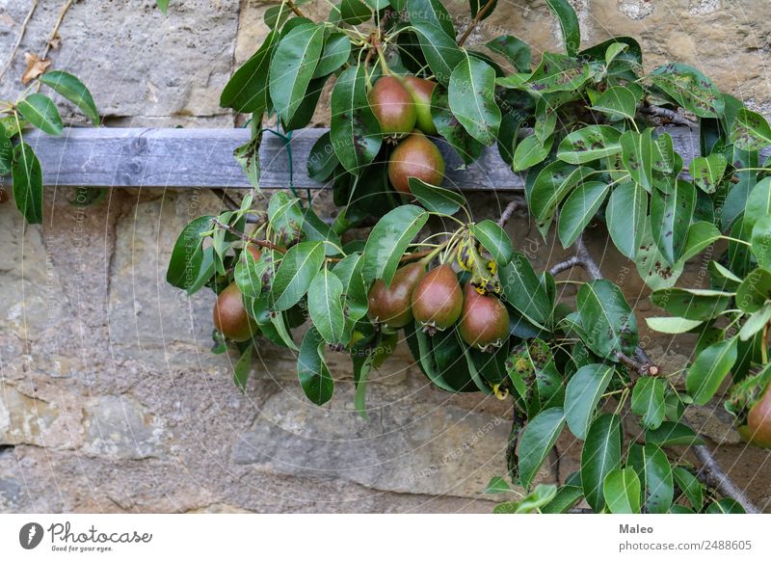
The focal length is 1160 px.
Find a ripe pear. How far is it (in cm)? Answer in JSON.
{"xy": [438, 299], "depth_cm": 87.7}
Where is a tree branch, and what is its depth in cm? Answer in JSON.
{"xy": [702, 451], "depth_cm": 94.2}
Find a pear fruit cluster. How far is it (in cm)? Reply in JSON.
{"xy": [439, 306], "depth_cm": 87.9}
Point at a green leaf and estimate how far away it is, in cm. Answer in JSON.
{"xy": [353, 121], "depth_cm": 92.0}
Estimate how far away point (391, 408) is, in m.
1.048
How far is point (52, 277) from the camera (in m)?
1.086
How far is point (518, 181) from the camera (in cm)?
95.8
